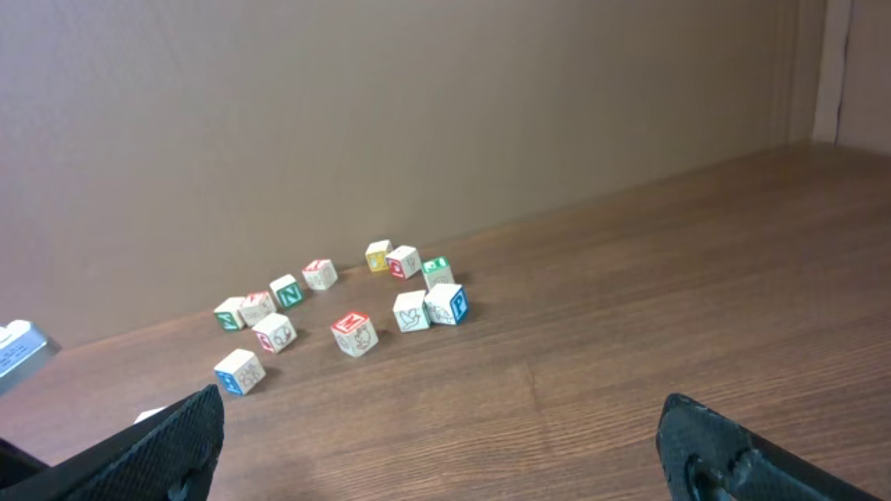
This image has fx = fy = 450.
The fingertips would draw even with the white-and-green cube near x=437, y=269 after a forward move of 375 mm.
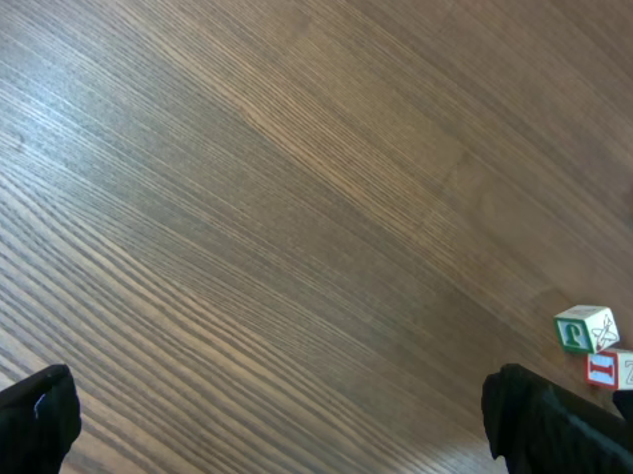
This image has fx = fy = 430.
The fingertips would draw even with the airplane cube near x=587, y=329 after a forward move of 205 mm.
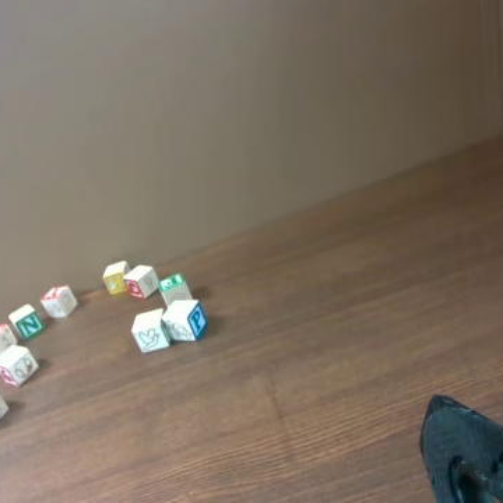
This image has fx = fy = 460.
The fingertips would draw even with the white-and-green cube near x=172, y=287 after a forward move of 367 mm.
